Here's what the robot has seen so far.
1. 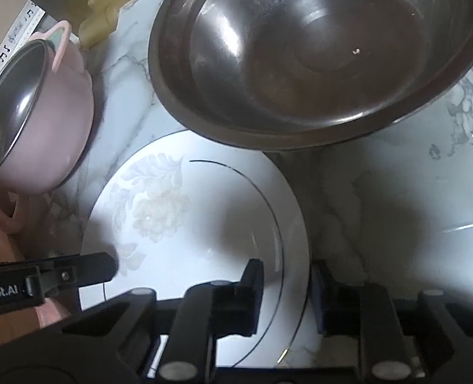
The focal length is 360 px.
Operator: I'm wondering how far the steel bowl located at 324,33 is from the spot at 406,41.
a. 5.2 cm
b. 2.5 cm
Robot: a.
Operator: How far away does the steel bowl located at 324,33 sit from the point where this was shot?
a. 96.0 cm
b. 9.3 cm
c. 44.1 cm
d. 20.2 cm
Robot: d.
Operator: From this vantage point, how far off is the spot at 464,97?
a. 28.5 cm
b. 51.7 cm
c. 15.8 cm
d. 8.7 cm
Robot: c.
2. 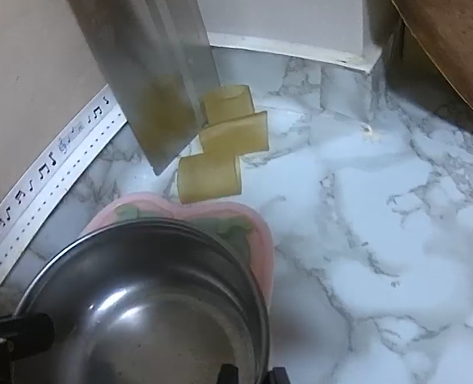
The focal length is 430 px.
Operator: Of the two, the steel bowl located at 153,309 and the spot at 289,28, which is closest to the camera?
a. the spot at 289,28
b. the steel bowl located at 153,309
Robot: b.
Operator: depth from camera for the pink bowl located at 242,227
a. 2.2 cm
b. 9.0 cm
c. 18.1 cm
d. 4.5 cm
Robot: c.
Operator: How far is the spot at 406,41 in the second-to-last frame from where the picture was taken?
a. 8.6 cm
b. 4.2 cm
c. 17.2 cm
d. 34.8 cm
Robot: c.
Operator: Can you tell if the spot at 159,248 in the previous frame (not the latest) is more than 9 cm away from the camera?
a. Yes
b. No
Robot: a.
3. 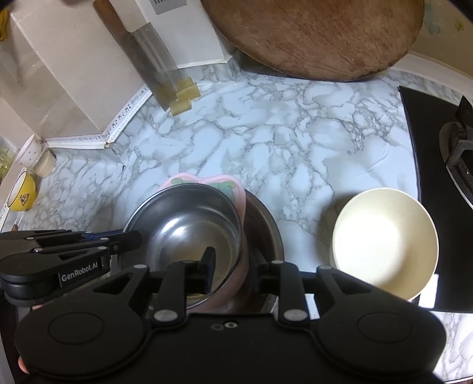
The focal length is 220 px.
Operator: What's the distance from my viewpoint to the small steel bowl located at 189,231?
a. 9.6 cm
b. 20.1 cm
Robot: b.
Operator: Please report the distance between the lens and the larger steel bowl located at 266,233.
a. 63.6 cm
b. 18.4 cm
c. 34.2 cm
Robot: b.
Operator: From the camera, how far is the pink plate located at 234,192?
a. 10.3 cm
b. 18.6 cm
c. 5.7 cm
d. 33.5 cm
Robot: b.
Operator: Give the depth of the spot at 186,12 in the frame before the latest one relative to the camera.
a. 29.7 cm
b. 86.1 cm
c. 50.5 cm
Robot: a.
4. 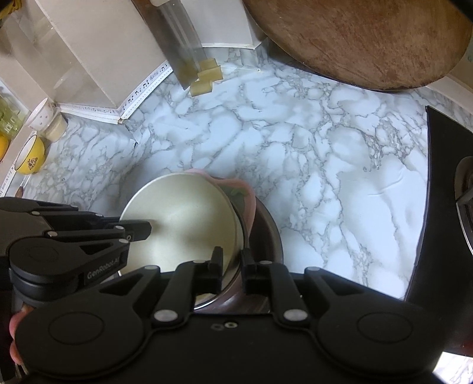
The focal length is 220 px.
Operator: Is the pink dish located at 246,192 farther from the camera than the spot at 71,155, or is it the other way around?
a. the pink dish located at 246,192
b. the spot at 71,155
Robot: b.
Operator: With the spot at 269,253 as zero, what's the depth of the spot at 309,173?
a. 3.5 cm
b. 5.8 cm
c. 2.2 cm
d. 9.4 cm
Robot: d.
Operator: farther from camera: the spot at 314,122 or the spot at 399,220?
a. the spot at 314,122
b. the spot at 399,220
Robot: a.
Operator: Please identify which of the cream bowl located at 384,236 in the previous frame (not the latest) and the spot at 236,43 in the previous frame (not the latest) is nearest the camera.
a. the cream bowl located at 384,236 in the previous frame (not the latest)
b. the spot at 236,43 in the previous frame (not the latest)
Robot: a.
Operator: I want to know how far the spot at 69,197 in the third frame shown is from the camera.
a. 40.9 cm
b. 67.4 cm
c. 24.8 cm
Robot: a.
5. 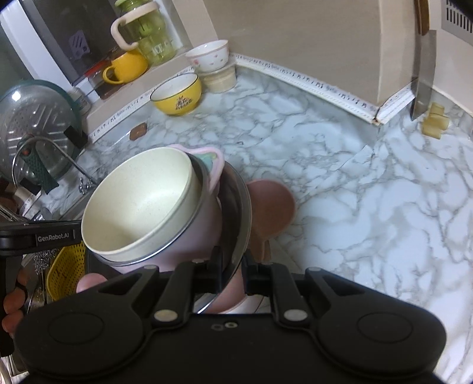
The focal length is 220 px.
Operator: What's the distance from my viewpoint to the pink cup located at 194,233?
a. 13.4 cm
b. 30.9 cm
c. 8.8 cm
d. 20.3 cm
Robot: a.
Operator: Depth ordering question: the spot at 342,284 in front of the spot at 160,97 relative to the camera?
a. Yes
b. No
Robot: a.
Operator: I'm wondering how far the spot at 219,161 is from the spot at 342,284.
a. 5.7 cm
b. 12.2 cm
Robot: b.
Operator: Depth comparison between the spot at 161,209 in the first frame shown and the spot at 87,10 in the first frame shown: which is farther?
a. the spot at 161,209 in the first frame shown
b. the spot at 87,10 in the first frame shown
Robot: b.
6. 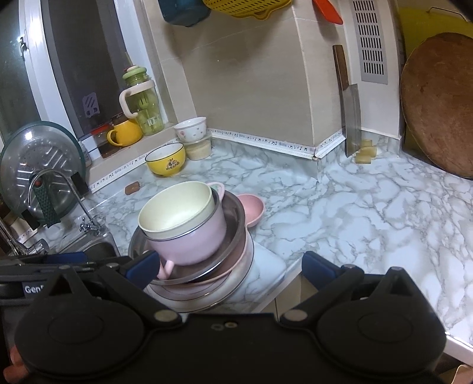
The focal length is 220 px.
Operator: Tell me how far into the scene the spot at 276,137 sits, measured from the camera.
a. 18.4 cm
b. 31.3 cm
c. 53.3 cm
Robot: c.
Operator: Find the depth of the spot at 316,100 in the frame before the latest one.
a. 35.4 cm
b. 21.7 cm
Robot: a.
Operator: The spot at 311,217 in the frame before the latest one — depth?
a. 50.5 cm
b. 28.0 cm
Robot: b.
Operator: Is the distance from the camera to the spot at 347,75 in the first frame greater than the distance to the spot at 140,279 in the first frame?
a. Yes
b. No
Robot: b.
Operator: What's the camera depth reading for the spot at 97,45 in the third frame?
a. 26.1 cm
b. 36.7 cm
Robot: a.
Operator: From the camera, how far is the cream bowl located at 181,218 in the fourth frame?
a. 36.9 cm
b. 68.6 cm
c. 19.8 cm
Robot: c.
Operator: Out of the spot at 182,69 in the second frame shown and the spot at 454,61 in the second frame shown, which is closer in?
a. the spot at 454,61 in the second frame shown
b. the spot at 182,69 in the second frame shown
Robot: a.
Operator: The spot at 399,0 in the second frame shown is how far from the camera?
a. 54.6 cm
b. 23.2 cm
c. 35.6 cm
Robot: b.
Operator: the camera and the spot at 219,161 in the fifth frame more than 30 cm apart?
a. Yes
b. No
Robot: b.
